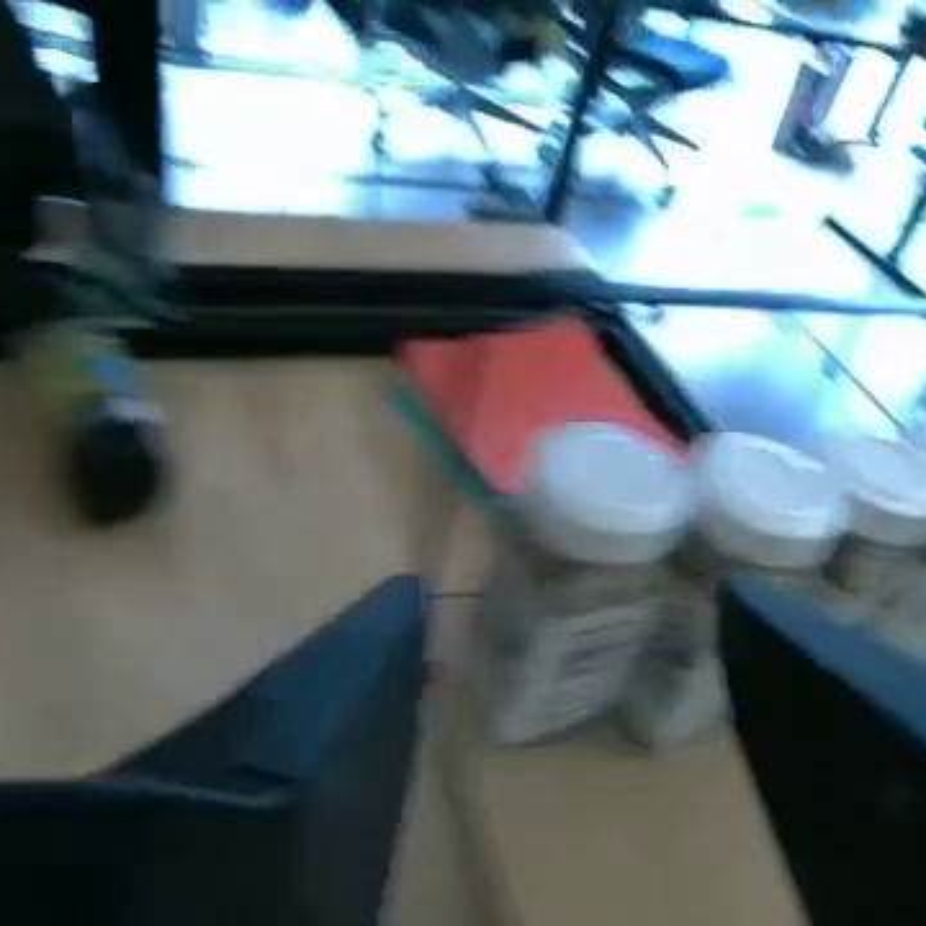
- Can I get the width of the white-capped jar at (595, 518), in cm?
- 5.0 cm
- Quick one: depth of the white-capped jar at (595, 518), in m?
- 0.216 m
